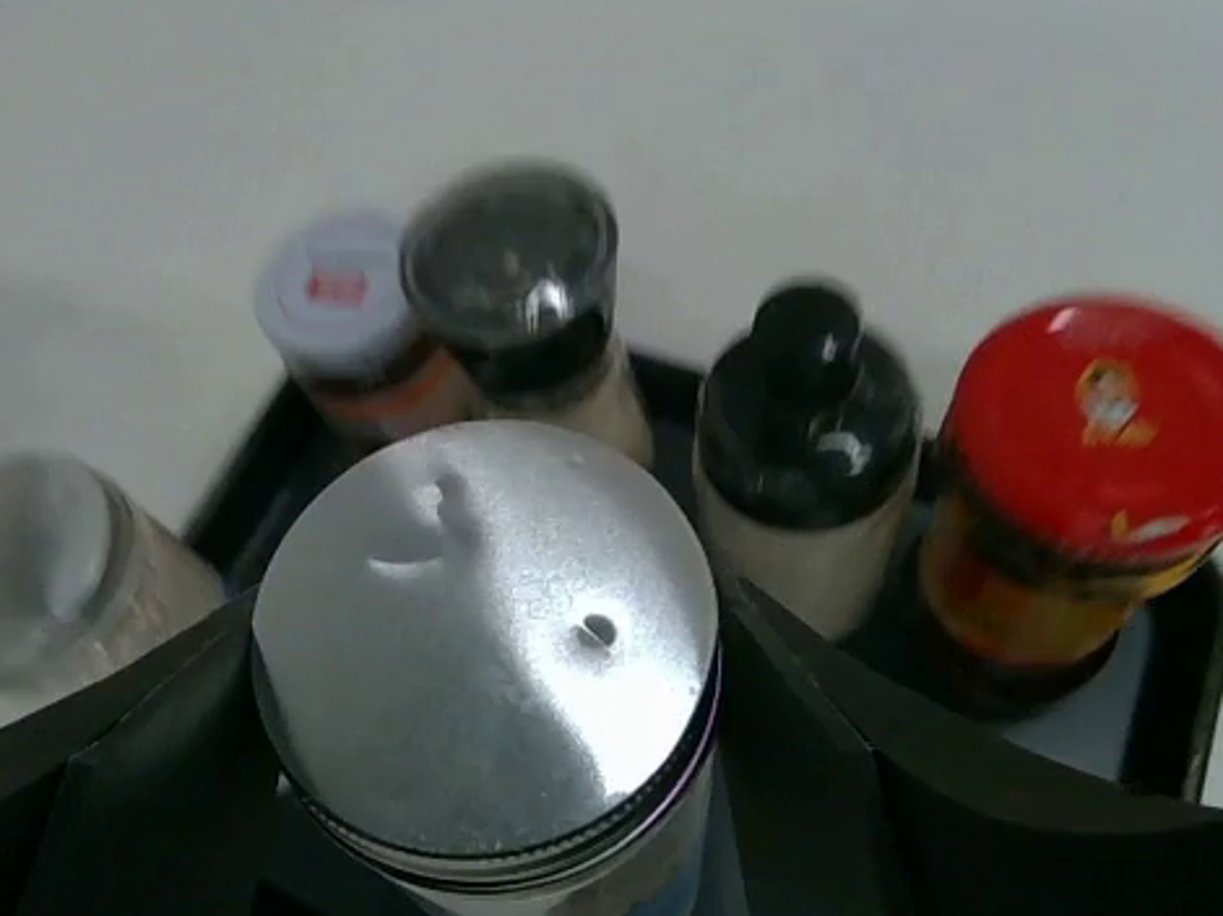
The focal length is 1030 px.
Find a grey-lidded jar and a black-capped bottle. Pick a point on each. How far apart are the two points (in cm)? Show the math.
Grey-lidded jar: at (487, 685), depth ≈ 12.0 cm
Black-capped bottle: at (805, 456), depth ≈ 25.7 cm
Gap across the image ≈ 7.9 cm
Depth gap = 25.7 - 12.0 = 13.7 cm
Distance = √(gap across the image² + depth gap²) = √(7.9² + 13.7²) = 15.8 cm
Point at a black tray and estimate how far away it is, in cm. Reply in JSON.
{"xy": [1135, 729], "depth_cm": 31.4}
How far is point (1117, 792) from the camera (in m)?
0.072
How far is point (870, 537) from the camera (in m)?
0.283
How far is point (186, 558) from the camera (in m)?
0.278
